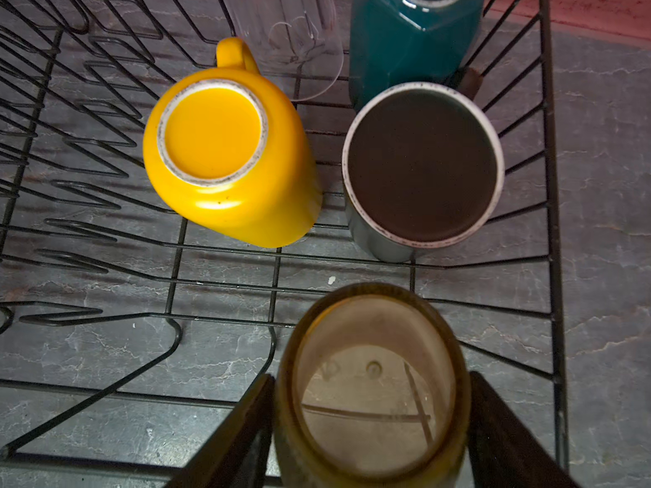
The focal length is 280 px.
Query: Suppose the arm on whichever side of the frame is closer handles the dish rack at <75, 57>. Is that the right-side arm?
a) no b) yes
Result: a
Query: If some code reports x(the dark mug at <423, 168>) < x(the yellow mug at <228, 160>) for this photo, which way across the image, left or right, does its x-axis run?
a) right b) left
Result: b
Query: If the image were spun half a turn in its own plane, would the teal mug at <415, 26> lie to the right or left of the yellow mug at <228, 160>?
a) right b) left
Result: b
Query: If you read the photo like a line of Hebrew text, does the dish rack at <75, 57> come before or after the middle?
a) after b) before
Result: a
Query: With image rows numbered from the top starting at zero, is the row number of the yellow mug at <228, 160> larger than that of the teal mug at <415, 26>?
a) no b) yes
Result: b
